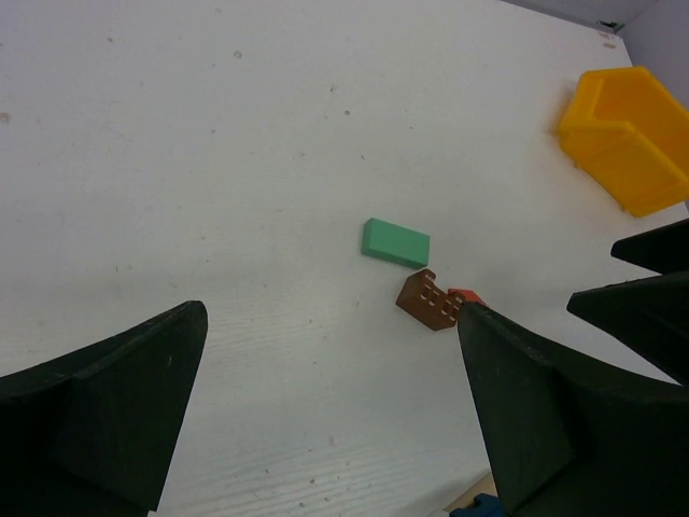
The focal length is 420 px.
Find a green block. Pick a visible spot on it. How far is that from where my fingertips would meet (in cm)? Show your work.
Where the fingertips would meet: at (328, 331), depth ≈ 14.8 cm
Green block: at (385, 241), depth ≈ 35.9 cm
Forward = object depth - fingertip depth = 35.9 - 14.8 = 21.1 cm
Right of the fingertips ≈ 3.8 cm
Down from the fingertips ≈ -4.2 cm
Total distance = sqrt(forward^2 + right^2 + down^2) = sqrt(21.1^2 + 3.8^2 + (-4.2)^2) = 21.8 cm
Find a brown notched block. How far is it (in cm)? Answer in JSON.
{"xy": [422, 301], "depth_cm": 33.9}
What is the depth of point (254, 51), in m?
0.38
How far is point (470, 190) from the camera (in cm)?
44.5
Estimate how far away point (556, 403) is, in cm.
7.9
